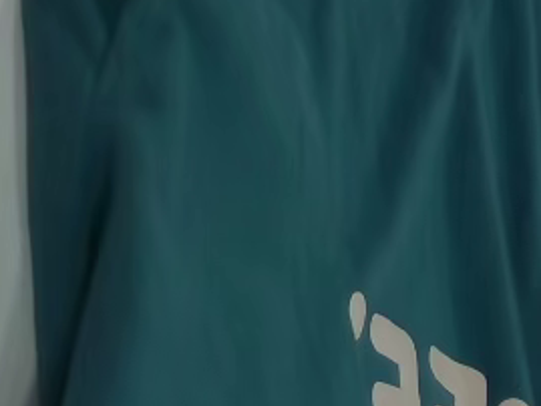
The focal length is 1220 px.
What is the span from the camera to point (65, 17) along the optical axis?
26.1cm

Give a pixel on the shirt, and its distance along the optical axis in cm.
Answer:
(350, 133), 36.8 cm

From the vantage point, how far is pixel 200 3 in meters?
0.284

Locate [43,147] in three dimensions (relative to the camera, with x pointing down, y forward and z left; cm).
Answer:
(-1.1, 24.8, 4.6)

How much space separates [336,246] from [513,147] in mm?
175

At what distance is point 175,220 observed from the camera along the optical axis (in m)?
0.249

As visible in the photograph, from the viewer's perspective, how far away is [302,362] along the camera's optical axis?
0.976ft

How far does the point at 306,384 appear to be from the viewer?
0.970ft

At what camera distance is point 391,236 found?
0.370 m

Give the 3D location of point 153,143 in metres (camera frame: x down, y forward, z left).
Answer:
(-0.012, 0.253, 0.024)

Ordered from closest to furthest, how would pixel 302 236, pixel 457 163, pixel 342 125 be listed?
pixel 302 236
pixel 342 125
pixel 457 163

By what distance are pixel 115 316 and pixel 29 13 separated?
0.069 metres

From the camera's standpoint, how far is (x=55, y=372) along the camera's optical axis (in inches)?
9.16

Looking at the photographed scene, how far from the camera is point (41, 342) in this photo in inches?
9.13

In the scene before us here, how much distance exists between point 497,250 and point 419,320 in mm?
52

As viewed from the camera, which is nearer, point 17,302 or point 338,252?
point 17,302

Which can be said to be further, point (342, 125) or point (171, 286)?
point (342, 125)

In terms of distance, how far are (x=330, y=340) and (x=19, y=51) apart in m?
0.113
